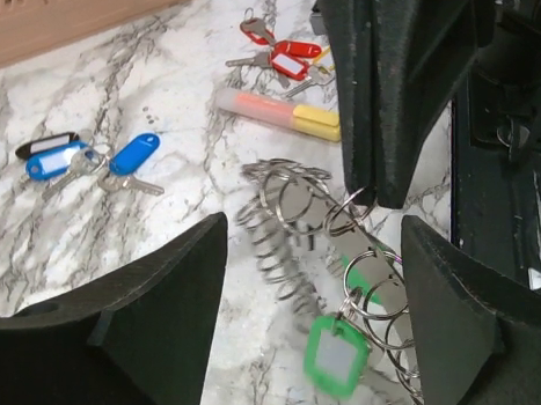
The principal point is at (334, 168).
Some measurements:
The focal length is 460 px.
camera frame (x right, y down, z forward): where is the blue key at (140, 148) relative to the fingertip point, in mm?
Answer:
-152, -35, 222
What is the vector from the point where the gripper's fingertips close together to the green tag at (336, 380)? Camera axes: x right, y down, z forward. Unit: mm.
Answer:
8, 102, 109
